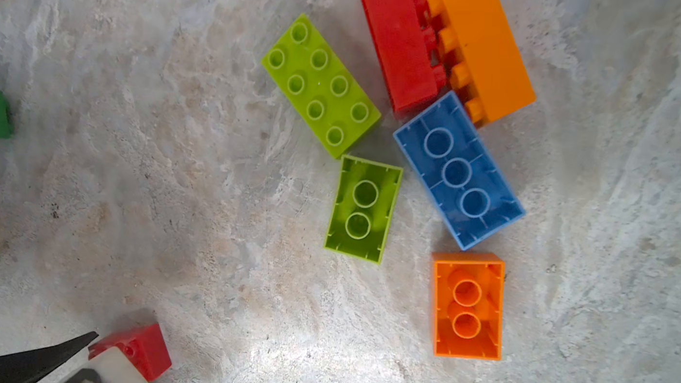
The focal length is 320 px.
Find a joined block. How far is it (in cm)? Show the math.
Location: (369, 182)
Edges: (335, 202), (392, 216)
Apparent size = √((392 - 335)² + (216 - 202)²) = 59 px
True size ≈ 3.1 cm
Depth = focal length · true size / apparent size = 320 · 3.1 / 59 = 16.8 cm
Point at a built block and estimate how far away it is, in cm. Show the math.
Location: (318, 85)
Edges: (281, 36), (359, 138)
Apparent size = √((359 - 281)² + (138 - 36)²) = 128 px
True size ≈ 6.5 cm
Depth = focal length · true size / apparent size = 320 · 6.5 / 128 = 16.2 cm
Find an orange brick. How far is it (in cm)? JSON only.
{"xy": [476, 45], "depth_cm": 13.8}
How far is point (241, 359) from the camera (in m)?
0.226
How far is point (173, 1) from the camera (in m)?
0.206
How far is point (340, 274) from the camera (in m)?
0.200
